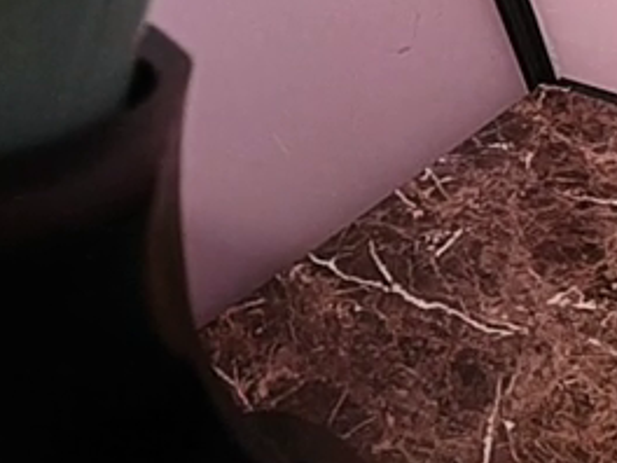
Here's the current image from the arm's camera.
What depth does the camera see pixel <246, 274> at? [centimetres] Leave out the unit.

90

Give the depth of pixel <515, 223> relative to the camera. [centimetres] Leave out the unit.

74

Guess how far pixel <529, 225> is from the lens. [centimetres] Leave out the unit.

73

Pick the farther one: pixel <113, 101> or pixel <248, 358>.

pixel <248, 358>

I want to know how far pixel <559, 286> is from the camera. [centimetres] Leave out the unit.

65

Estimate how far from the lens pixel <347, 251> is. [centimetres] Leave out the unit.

83

